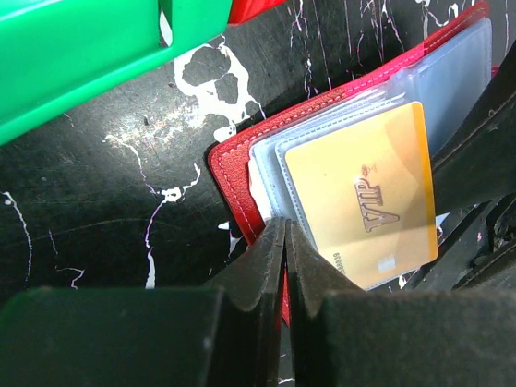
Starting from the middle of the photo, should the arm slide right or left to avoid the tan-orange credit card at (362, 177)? Left
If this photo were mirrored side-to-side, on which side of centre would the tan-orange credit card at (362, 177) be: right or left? Left
